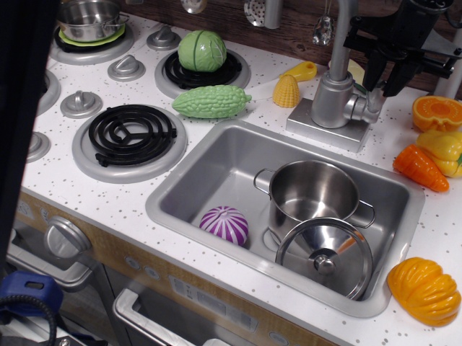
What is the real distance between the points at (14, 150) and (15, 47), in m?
0.032
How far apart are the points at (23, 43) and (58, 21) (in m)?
0.012
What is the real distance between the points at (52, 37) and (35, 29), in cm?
0.5
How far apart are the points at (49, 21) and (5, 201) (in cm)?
5.9
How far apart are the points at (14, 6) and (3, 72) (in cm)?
1.8
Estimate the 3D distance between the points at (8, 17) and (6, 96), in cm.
2.2
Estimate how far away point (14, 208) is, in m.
0.145
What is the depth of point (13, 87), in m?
0.124
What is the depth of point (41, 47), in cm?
12.4
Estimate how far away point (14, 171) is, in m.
0.138
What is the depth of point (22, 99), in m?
0.128
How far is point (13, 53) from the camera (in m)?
0.120
